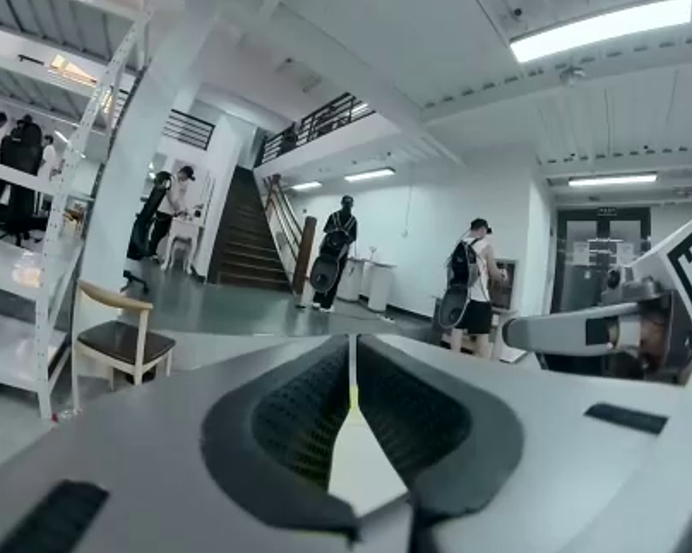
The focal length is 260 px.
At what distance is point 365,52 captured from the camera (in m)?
1.755

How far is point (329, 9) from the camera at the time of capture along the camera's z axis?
131.3 centimetres

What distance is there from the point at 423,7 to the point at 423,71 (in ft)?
2.352

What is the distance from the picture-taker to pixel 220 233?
10.394 ft

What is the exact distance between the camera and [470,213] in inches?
129.86

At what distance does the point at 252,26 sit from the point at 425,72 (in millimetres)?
1621

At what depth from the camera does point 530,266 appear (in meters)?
2.925

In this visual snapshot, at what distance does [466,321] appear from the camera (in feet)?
8.732

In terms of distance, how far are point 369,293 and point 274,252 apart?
170.2 cm

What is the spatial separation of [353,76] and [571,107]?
91.26 inches

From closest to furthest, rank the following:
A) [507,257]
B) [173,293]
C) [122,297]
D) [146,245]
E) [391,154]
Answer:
[122,297]
[146,245]
[173,293]
[507,257]
[391,154]

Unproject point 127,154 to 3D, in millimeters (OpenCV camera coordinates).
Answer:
(-1255, -615, 1099)

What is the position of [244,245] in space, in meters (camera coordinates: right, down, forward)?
(-1.608, -0.444, 3.930)

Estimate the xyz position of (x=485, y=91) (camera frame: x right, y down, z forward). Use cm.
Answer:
(138.3, -172.0, 188.8)

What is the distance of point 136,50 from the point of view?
811 millimetres

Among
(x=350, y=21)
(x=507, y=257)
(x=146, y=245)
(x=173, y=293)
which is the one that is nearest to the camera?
(x=350, y=21)

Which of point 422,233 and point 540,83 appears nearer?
point 540,83

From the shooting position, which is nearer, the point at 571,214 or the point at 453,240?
the point at 453,240

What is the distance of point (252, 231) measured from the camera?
415.8 centimetres

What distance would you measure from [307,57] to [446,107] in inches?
60.32

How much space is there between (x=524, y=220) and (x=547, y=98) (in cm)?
147.1

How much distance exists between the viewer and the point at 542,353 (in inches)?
6.94

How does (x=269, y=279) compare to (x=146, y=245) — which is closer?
(x=146, y=245)
